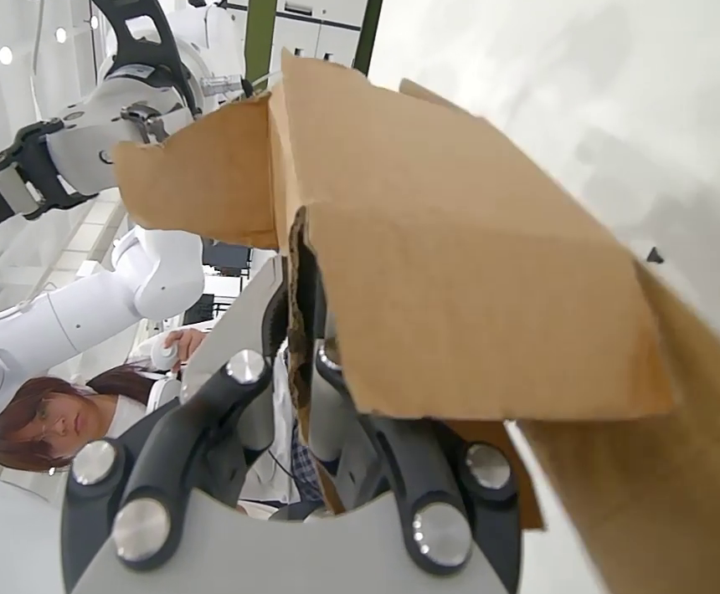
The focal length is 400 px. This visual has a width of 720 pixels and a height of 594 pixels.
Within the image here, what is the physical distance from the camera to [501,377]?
8.3 cm

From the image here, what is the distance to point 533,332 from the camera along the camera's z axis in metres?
0.088

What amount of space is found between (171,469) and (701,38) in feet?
0.784

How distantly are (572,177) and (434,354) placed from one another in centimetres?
19.9

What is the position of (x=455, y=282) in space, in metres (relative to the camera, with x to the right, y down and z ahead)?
(0.019, -0.003, 0.085)

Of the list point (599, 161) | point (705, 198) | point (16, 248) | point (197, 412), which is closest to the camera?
point (197, 412)

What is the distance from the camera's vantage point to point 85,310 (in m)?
0.453

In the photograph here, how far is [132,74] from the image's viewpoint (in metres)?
0.210

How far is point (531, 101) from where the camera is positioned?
258 millimetres

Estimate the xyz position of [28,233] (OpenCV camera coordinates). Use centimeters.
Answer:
(-434.6, -79.0, 459.0)

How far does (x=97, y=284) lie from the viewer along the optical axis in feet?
1.528

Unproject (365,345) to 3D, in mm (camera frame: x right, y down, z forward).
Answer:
(0, 9, 76)

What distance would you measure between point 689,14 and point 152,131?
24.8cm

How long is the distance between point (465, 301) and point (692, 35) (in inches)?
7.10

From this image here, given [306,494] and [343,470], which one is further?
[306,494]

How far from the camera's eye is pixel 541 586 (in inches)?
10.08

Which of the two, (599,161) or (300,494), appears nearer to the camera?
(599,161)

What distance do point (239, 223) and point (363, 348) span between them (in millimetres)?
128

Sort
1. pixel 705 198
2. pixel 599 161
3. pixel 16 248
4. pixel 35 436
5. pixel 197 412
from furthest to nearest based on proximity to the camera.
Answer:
pixel 16 248, pixel 35 436, pixel 599 161, pixel 705 198, pixel 197 412

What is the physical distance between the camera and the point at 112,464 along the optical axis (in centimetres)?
6.7

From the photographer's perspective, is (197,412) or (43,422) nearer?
(197,412)

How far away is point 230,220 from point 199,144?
0.121 ft

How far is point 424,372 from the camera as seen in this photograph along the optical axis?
0.078 metres
